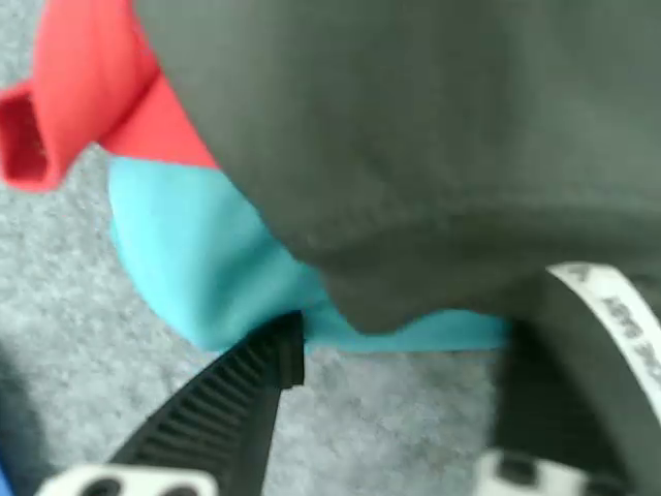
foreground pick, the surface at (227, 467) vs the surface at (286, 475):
The surface at (227, 467)
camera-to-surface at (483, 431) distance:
14.9 centimeters
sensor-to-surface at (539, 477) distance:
7.2 centimeters
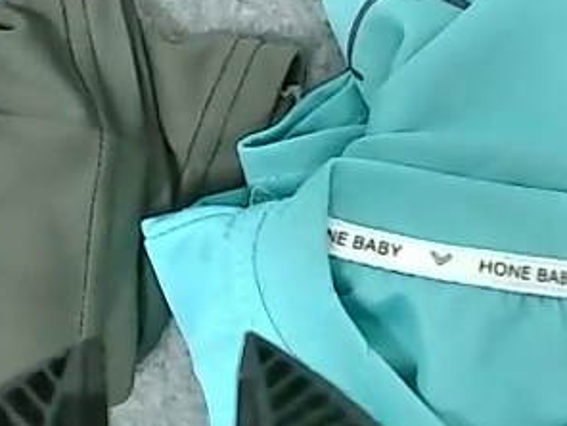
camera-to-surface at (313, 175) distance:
23.1 centimeters
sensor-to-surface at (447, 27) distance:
24.6 centimeters
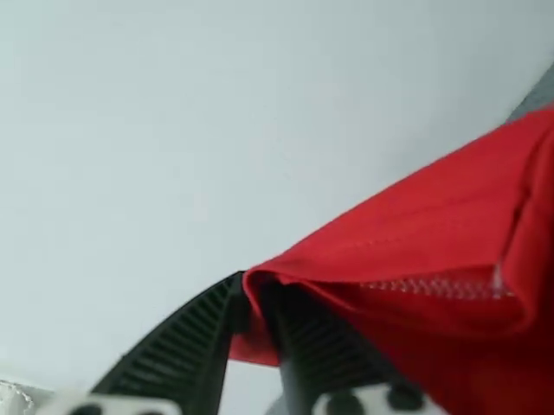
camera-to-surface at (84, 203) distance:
35.3 centimeters
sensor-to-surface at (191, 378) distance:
8.3 centimeters
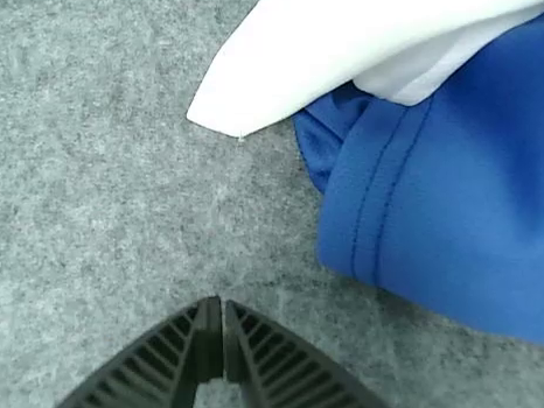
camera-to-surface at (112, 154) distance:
16.6 centimeters
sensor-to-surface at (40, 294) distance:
15.1 centimeters
